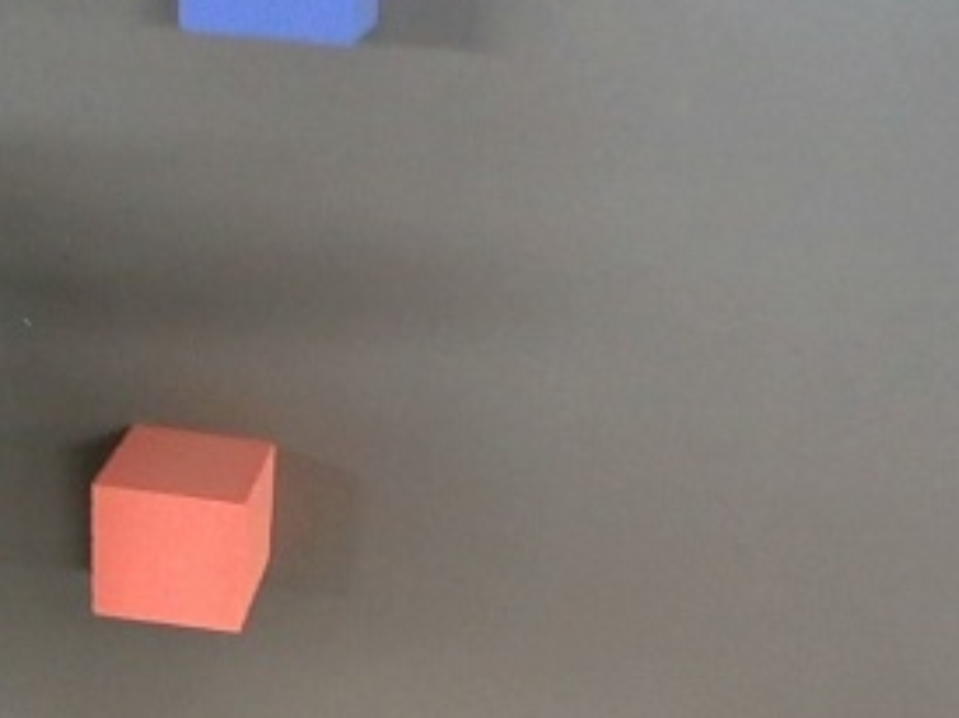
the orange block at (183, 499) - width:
6.9 centimeters
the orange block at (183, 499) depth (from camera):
53.8 centimeters
